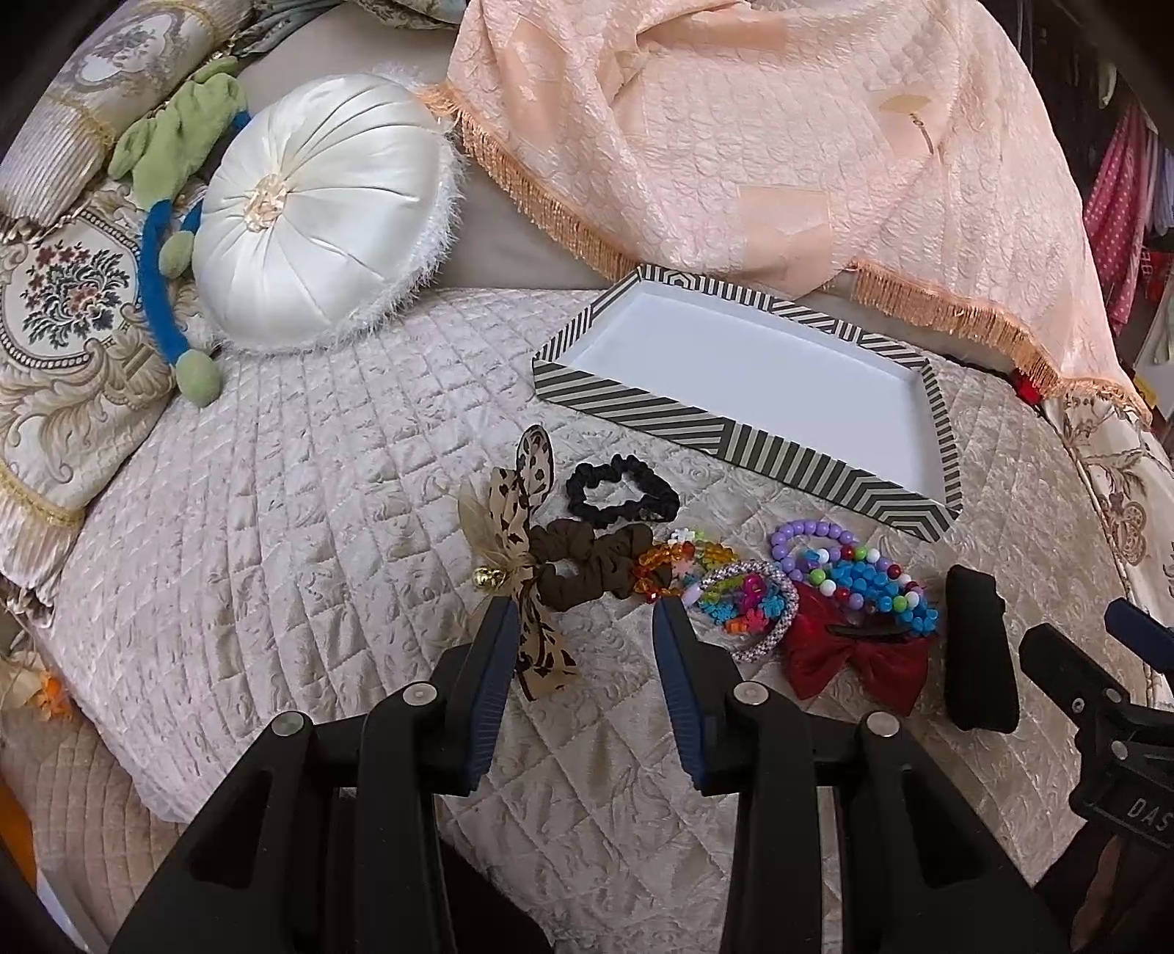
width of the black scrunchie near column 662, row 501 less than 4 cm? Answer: No
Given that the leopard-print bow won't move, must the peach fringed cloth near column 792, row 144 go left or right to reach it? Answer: left
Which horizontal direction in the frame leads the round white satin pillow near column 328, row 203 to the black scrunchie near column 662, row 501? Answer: right
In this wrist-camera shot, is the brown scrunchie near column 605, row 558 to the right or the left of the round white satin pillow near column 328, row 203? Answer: right
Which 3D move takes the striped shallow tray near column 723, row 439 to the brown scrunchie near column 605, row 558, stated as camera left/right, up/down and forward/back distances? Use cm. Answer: left: 8.1, down: 6.8, back: 6.2
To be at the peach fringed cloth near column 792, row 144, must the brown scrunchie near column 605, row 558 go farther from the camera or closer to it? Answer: farther
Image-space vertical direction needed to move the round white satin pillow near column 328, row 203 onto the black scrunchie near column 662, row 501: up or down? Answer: down
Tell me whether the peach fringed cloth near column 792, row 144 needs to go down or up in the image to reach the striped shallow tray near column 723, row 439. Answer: down
